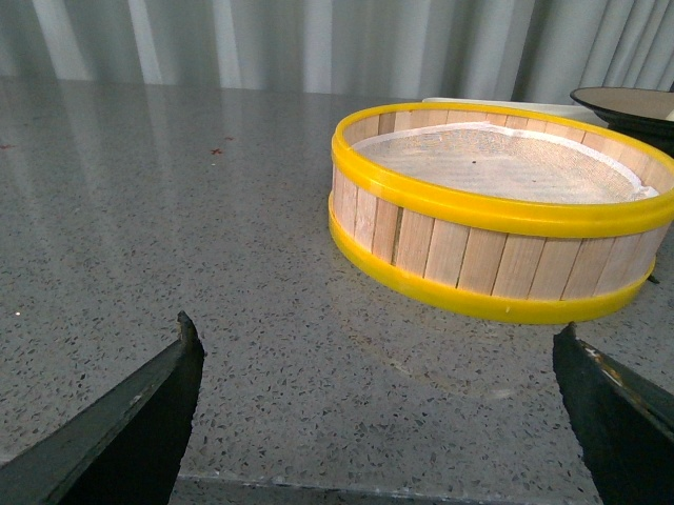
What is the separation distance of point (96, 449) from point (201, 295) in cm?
17.4

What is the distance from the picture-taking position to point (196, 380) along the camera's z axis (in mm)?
94

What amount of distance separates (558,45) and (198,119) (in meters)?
0.583

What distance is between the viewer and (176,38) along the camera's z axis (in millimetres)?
713

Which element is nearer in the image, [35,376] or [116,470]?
[116,470]

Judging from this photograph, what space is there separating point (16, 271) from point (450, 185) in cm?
28.9

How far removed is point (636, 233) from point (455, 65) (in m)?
0.629

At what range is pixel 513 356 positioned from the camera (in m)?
0.203

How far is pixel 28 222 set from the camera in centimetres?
29.8

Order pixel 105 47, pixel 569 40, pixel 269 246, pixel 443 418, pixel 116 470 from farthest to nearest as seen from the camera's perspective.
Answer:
pixel 105 47, pixel 569 40, pixel 269 246, pixel 443 418, pixel 116 470

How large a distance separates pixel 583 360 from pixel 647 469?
0.071 ft

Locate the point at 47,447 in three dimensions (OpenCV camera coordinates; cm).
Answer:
(-4.4, 2.9, 6.3)

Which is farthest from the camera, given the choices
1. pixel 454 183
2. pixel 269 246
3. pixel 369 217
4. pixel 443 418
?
pixel 454 183

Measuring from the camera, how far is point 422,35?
0.682 m

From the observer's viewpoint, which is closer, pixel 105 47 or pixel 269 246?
pixel 269 246

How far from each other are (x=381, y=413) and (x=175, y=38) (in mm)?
759

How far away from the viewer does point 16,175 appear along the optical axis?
1.218ft

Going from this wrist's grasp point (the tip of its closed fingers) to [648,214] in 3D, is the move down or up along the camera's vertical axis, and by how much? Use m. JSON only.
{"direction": "up", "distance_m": 0.043}

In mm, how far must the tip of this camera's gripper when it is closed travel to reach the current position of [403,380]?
93

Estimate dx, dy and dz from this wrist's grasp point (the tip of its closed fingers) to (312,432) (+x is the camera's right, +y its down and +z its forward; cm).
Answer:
(-1.8, 4.6, 6.0)

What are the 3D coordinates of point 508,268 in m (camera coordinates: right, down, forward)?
(0.085, 0.005, 0.208)

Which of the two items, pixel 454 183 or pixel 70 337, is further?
pixel 454 183

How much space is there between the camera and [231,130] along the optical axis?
51.9 centimetres

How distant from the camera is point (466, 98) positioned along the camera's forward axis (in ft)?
2.453

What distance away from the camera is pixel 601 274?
0.213 metres

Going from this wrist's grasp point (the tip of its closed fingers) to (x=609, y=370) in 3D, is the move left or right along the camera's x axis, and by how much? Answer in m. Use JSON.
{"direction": "right", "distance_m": 0.045}

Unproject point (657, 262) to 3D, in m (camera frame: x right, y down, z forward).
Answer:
(0.221, 0.003, 0.287)
